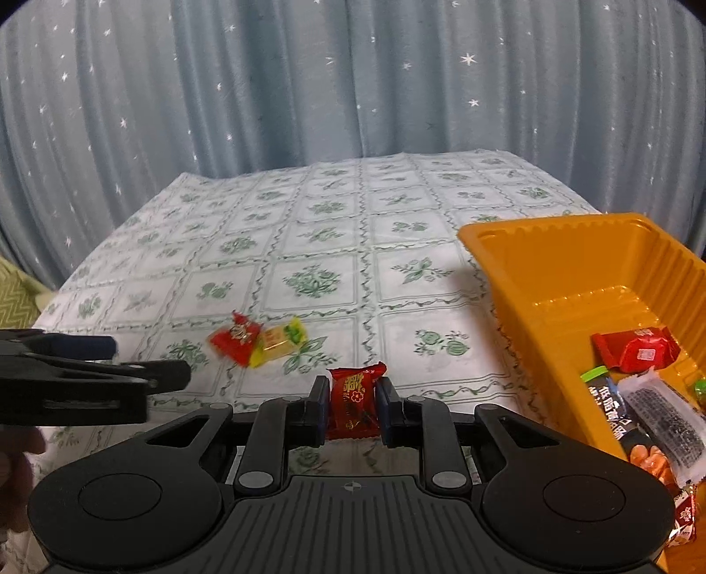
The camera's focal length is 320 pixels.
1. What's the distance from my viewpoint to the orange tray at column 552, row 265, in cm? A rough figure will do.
23 centimeters
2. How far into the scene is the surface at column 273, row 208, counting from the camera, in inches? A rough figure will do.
19 inches
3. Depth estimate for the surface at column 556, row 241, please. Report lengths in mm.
224 millimeters
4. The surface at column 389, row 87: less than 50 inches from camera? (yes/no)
yes
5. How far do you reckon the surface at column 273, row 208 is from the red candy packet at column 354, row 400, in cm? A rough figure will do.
40 centimeters
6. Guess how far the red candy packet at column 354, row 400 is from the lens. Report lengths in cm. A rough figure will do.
13 centimeters
